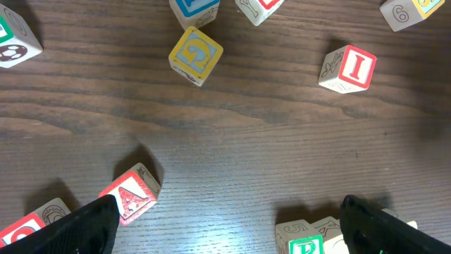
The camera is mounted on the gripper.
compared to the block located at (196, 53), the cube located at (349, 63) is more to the right in this shot.
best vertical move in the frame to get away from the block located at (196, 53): down
